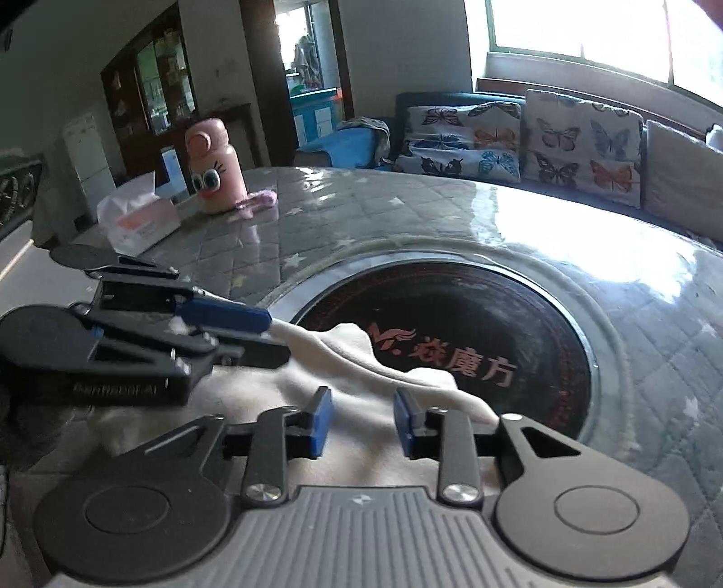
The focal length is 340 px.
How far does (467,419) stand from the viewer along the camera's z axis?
0.087 m

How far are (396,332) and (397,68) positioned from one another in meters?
2.002

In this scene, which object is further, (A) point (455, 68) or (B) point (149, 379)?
(A) point (455, 68)

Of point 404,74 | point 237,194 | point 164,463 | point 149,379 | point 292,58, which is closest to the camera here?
point 164,463

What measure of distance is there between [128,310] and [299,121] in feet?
10.932

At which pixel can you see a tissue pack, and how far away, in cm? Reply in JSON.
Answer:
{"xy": [140, 222], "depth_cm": 41.8}

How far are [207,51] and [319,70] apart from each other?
1699 millimetres

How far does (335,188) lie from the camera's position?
49.8cm

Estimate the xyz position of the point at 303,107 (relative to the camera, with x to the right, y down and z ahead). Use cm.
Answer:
(-58.3, -202.8, 283.6)

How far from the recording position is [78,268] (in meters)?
0.139

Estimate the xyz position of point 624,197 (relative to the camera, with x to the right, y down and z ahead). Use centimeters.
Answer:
(121.7, -53.6, 113.6)

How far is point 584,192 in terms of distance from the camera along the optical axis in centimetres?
123.7

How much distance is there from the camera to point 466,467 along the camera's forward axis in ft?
0.210

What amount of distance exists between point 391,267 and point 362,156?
138.6 cm

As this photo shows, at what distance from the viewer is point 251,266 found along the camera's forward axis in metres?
0.349

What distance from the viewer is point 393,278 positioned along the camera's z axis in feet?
0.998

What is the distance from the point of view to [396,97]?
164.1 cm

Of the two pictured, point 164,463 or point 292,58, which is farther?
point 292,58
